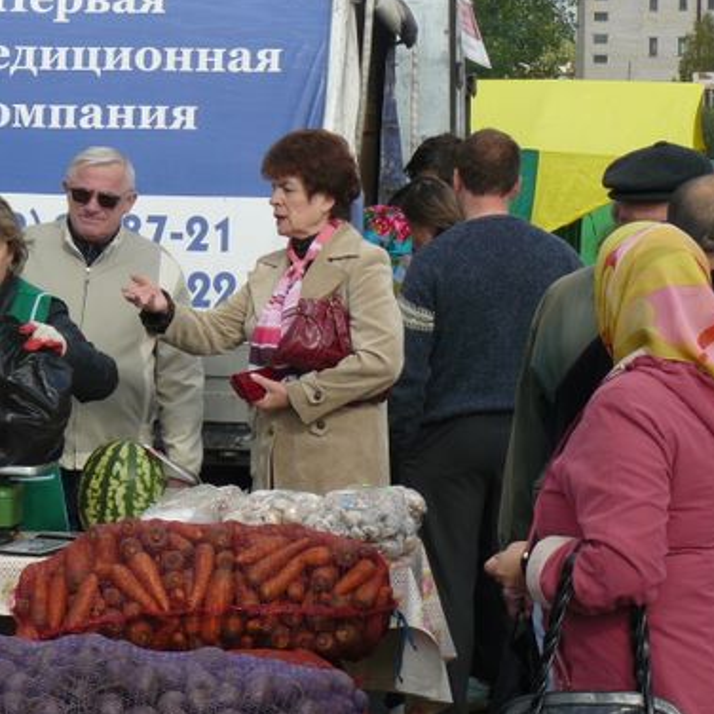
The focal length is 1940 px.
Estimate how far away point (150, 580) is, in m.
4.730
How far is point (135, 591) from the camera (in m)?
4.719
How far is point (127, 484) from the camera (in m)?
5.617
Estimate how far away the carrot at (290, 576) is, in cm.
475.0
